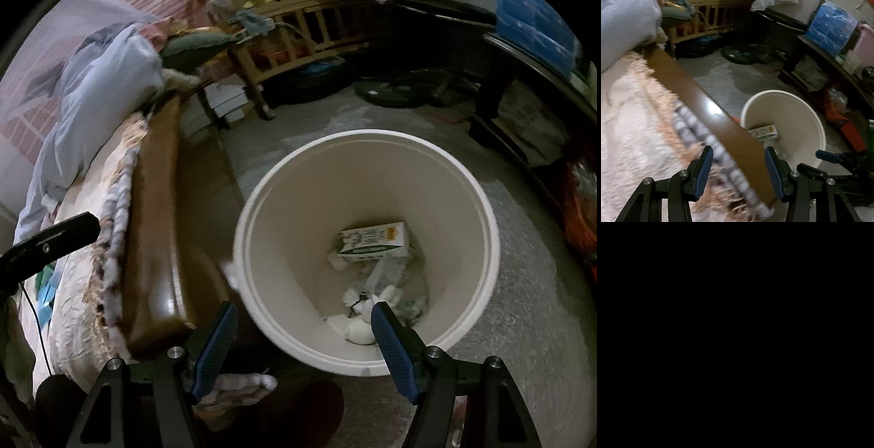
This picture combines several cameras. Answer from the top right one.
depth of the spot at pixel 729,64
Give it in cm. About 103.1 cm.
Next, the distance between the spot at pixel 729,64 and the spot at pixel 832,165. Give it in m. ~1.121 m
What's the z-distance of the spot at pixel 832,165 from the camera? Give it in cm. I'd say 63.8 cm.
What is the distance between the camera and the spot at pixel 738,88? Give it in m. Depth: 0.881 m.
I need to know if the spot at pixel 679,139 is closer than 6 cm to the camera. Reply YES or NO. NO
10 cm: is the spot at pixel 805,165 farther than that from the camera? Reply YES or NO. YES
